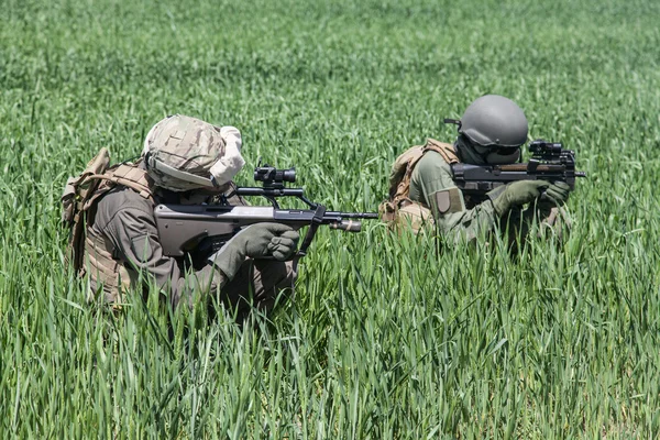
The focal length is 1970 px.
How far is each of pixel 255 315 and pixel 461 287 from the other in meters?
1.15

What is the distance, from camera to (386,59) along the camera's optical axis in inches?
1189

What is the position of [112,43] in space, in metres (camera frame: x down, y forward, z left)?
(-2.78, 31.03, 3.42)

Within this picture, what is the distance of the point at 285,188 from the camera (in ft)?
26.1

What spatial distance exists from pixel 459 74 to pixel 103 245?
21.6m

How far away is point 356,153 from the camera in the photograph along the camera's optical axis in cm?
1392

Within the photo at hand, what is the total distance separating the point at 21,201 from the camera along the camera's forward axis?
10602 millimetres

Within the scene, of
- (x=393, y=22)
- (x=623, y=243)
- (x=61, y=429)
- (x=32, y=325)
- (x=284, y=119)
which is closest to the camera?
(x=61, y=429)

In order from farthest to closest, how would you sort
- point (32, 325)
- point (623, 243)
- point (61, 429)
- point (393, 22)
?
1. point (393, 22)
2. point (623, 243)
3. point (32, 325)
4. point (61, 429)

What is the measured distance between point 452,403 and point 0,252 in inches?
121

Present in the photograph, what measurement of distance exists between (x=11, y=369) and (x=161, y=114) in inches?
464

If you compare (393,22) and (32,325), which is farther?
(393,22)

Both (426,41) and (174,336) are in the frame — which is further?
(426,41)

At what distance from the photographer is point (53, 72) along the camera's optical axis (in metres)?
25.6

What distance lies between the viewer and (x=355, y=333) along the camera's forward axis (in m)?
6.68

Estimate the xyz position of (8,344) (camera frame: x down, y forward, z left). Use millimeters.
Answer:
(415, 6555, 1070)

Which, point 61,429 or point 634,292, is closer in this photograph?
point 61,429

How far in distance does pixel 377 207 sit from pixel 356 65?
17.9 meters

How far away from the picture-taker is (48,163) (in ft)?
40.5

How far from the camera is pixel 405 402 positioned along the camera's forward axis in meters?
6.54

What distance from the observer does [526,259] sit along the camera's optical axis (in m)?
8.73

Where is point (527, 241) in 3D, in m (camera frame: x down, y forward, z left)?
(0.10, 8.94, -0.90)

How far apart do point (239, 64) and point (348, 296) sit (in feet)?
70.6
